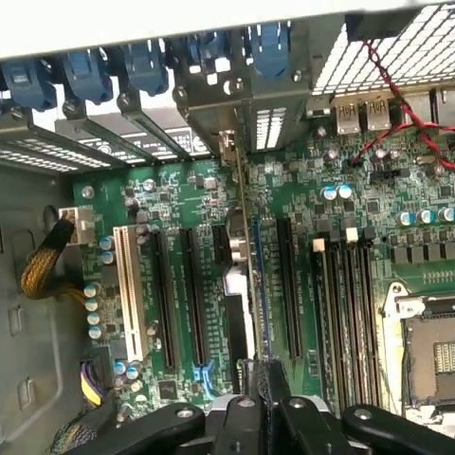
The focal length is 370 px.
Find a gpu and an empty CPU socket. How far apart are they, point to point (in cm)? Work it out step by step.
Gpu: pixel (248, 248), depth ~ 17.0 cm
Empty CPU socket: pixel (447, 355), depth ~ 23.6 cm
Difference in the image plane ~ 14.9 cm
Depth difference = 23.6 - 17.0 = 6.6 cm
Straight-line distance = sqrt(difference in the image plane**2 + depth difference**2) = sqrt(14.9**2 + 6.6**2) = 16.3 cm
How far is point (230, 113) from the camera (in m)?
0.144
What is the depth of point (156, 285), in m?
0.245
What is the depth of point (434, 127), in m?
0.205
